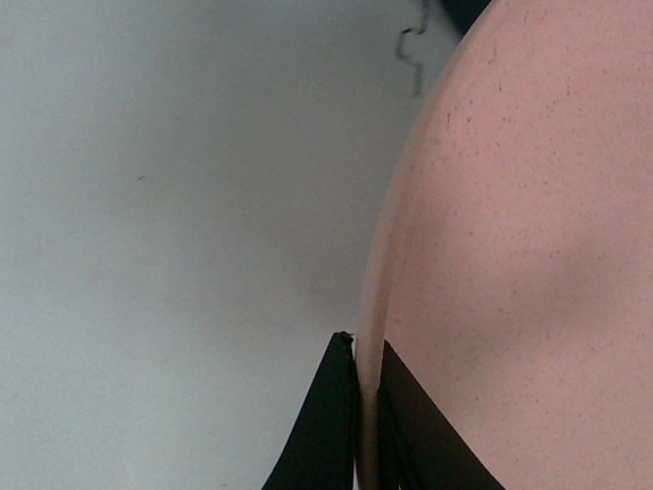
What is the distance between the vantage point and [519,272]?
0.448 feet

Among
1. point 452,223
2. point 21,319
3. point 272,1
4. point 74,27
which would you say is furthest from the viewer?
point 272,1

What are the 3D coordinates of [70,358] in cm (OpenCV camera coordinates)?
(-11.6, 5.2, 23.5)

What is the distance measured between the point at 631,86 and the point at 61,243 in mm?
232

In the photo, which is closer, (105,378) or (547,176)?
(547,176)

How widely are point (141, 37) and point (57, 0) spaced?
4.5 cm

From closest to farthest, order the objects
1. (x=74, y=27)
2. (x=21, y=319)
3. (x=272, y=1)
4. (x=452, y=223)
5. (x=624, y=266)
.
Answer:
(x=452, y=223) → (x=624, y=266) → (x=21, y=319) → (x=74, y=27) → (x=272, y=1)

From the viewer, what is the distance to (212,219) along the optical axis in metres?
0.260

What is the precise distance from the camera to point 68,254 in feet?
0.790

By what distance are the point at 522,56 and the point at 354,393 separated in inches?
3.70

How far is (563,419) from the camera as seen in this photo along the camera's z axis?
14.5 centimetres

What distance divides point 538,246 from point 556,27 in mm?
55

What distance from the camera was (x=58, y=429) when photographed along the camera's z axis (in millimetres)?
230

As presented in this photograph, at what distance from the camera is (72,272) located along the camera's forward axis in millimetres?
240

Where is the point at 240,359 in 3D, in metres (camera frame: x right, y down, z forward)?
(-0.042, 0.055, 0.254)

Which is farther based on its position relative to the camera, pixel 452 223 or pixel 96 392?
pixel 96 392

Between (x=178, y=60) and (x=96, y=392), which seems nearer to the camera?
(x=96, y=392)

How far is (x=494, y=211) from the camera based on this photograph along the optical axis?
0.433ft

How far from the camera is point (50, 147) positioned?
0.245 m

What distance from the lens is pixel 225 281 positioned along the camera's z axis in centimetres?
25.8

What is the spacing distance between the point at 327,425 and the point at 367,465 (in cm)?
1.6

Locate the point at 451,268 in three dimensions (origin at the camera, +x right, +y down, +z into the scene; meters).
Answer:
(0.029, 0.005, 0.127)
